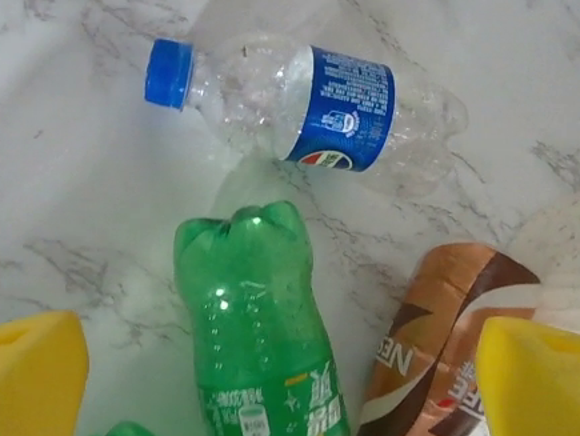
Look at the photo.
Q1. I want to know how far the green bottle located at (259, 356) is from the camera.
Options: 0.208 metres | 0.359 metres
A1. 0.208 metres

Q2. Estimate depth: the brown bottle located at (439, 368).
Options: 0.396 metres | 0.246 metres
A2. 0.246 metres

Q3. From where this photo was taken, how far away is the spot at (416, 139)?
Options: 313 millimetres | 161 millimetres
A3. 313 millimetres

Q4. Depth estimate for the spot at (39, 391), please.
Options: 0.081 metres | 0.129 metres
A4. 0.081 metres

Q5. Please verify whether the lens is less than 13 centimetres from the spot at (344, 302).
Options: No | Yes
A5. No

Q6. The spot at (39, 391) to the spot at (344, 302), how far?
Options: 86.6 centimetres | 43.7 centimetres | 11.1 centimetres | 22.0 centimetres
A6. 22.0 centimetres

